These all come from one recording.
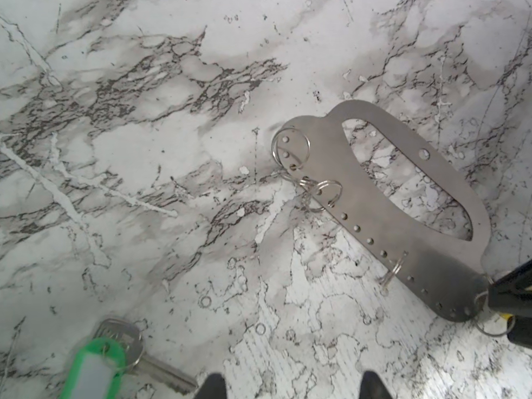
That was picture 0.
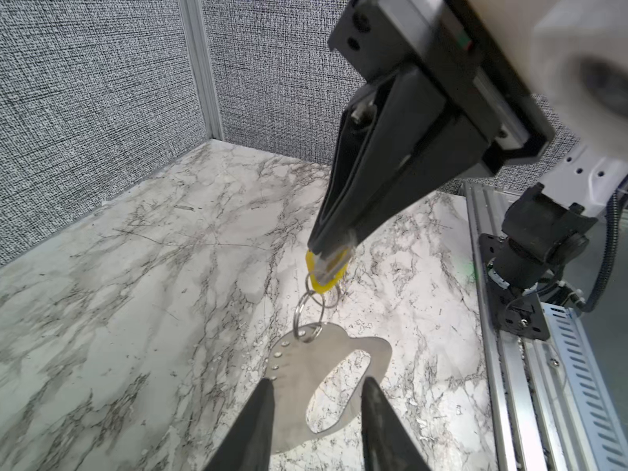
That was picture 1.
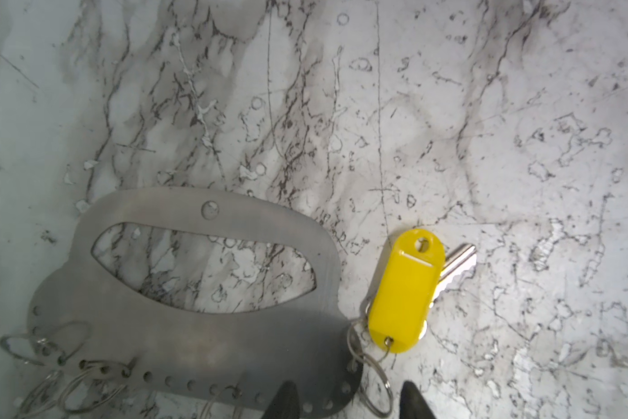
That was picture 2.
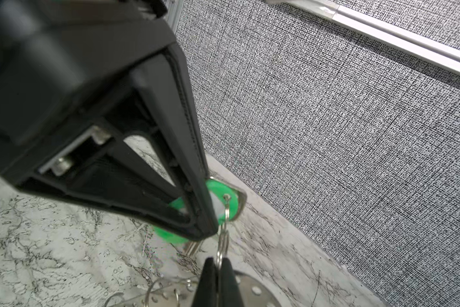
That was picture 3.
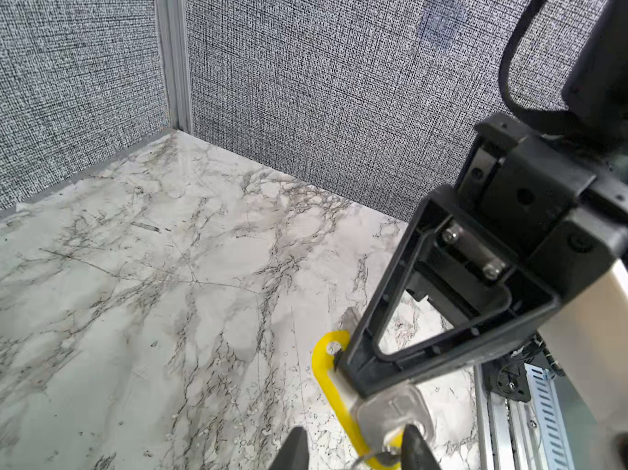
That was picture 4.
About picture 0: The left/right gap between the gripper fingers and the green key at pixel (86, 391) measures ninety millimetres to the left.
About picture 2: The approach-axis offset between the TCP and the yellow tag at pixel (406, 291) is thirty-seven millimetres.
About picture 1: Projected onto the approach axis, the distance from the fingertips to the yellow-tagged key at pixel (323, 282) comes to thirty-three millimetres.
